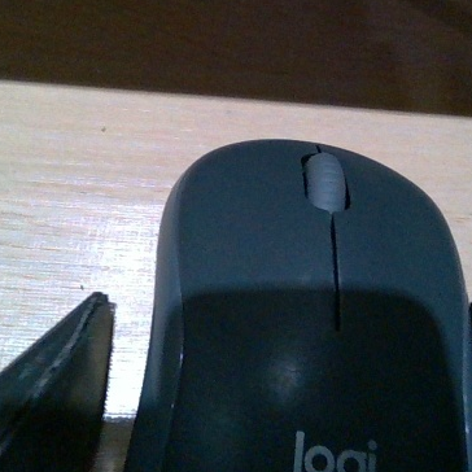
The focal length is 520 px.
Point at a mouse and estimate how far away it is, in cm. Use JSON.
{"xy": [310, 374], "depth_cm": 7.9}
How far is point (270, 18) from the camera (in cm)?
15.2
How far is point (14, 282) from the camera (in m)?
0.108
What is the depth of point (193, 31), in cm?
14.6
